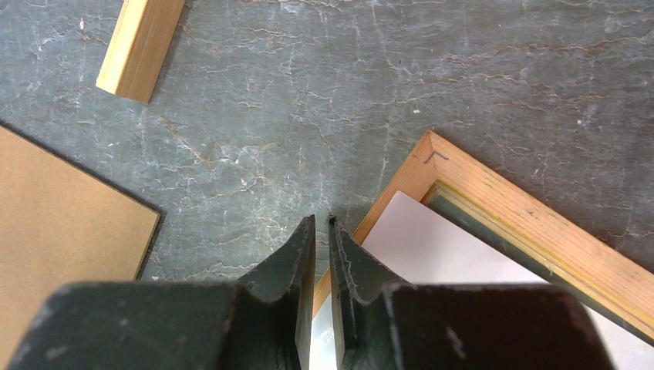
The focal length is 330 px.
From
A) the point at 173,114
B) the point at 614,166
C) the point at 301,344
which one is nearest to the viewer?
the point at 301,344

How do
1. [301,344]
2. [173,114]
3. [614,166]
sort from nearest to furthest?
1. [301,344]
2. [614,166]
3. [173,114]

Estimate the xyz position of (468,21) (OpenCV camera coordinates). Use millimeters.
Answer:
(66, -76, 153)

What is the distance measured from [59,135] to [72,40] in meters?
0.06

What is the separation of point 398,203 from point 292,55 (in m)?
0.09

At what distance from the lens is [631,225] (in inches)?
5.61

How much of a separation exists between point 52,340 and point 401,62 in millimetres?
161

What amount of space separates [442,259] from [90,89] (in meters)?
0.22

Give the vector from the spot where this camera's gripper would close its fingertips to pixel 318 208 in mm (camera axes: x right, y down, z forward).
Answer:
(-2, -5, 20)

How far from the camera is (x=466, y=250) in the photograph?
152 millimetres

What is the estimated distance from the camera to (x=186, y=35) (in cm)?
18.2

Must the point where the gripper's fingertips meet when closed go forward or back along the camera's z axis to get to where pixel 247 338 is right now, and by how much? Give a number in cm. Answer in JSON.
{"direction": "back", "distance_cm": 10.4}

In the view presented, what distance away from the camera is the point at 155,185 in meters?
0.19

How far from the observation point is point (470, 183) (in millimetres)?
151

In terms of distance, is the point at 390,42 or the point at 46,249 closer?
the point at 390,42

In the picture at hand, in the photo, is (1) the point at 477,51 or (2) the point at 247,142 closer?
(1) the point at 477,51

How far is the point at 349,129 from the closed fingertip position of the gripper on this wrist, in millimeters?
50

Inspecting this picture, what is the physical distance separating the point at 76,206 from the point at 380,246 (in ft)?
0.58

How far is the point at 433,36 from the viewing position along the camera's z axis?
0.16m

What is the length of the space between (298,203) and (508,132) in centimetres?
10.5

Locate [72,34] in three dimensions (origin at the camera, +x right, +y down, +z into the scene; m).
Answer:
(-0.150, -0.090, 0.196)

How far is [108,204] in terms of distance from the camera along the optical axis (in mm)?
191

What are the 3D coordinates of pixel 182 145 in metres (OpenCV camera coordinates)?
(-0.079, -0.023, 0.184)

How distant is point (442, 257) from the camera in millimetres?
154

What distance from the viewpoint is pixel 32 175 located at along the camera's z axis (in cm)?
20.1

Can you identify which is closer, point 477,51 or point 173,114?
point 477,51

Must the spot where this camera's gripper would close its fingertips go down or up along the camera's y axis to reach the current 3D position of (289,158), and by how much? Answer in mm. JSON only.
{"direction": "up", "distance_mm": 31}
